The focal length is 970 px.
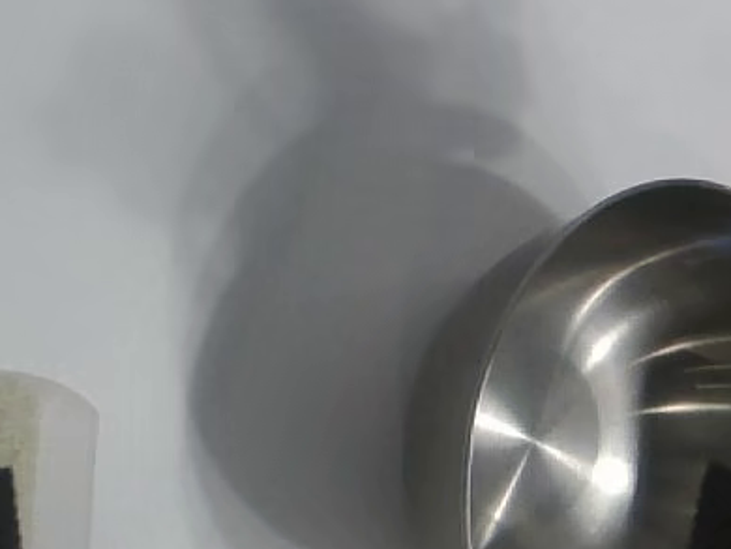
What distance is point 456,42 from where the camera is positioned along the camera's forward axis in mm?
374

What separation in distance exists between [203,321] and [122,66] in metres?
0.088

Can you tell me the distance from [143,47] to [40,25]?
32 mm

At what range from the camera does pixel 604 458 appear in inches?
14.81

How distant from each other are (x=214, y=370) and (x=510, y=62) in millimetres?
168

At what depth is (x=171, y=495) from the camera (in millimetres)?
328

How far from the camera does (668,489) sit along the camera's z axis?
37.0 cm

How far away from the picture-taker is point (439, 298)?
0.378 meters

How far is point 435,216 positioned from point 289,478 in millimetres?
114

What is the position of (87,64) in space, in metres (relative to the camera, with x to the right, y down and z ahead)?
(-0.088, -0.066, 0.311)

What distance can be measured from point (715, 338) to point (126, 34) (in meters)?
0.231

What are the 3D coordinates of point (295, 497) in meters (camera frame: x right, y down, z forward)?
(-0.026, 0.081, 0.351)

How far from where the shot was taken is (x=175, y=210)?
0.329 metres

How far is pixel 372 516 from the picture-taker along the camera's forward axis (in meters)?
0.365

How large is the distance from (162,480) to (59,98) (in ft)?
0.424

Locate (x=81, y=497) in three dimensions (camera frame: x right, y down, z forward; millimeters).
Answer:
(-87, 68, 297)

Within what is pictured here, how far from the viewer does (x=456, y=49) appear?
14.76 inches

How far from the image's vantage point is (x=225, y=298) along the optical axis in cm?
33.9
